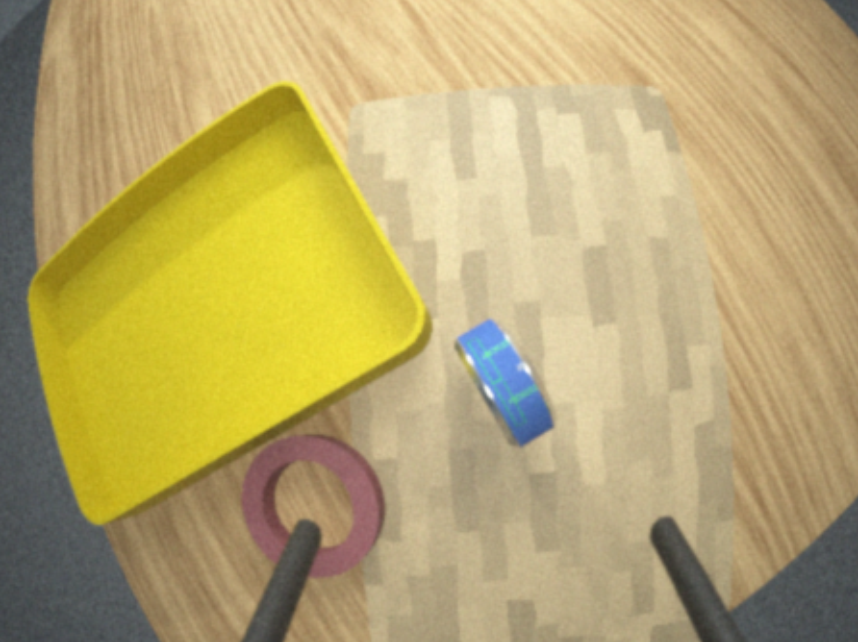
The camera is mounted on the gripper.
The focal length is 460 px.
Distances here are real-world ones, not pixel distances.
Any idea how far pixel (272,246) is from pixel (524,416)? 0.259 metres.
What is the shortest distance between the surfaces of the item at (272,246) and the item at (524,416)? 0.023 metres.
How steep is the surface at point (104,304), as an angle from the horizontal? 0°.
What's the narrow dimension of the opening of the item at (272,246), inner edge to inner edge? 0.269 metres.
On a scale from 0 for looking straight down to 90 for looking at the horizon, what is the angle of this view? 13°.
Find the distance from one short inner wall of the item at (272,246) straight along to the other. 0.365 metres.
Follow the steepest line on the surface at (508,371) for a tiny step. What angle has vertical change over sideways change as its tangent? 5°.
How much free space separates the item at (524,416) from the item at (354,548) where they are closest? 0.101 metres.
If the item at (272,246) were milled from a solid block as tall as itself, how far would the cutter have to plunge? 0.044 metres.
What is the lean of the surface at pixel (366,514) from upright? 89°.
